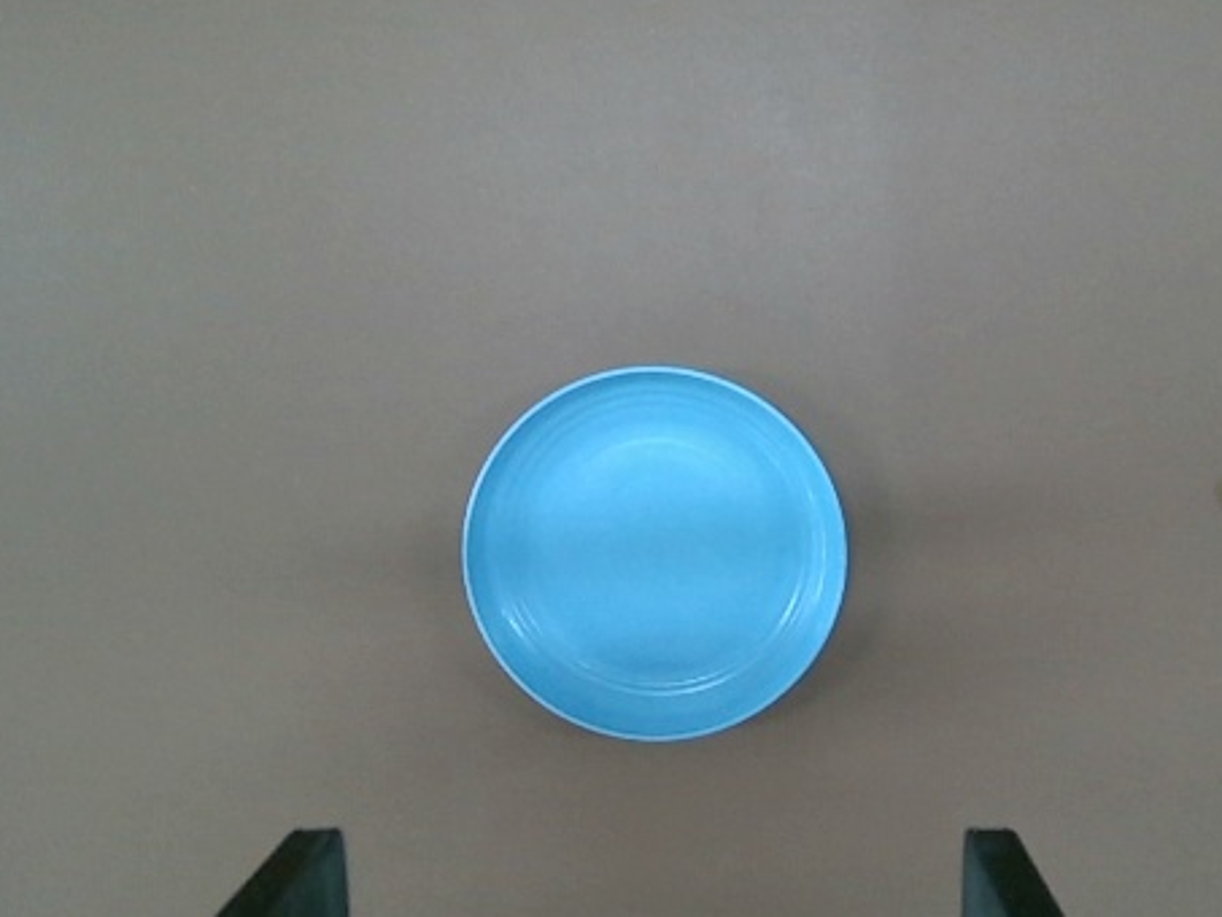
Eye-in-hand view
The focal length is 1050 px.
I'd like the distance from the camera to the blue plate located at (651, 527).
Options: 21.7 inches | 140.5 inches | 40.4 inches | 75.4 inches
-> 21.7 inches
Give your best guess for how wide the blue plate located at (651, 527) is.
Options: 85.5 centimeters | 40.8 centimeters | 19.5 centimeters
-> 19.5 centimeters
